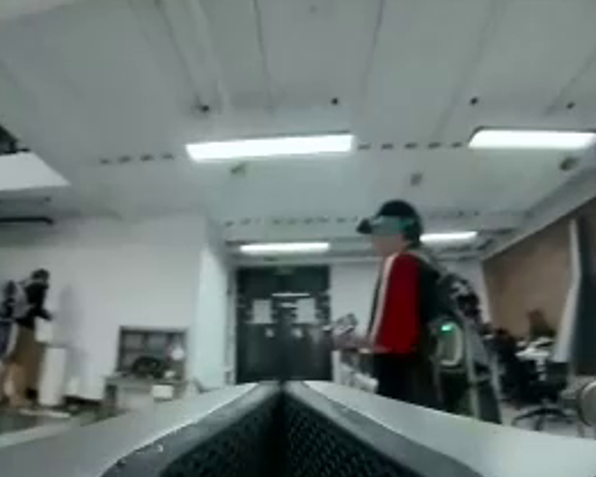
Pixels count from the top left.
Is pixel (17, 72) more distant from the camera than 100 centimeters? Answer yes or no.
Yes.
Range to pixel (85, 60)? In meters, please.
2.160 meters.
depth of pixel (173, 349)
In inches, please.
169.6 inches.
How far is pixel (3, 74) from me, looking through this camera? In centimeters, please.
208.6 centimeters.
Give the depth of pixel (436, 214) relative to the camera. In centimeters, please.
565.8 centimeters.
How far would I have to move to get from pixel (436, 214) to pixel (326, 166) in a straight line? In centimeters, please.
264.0 centimeters.
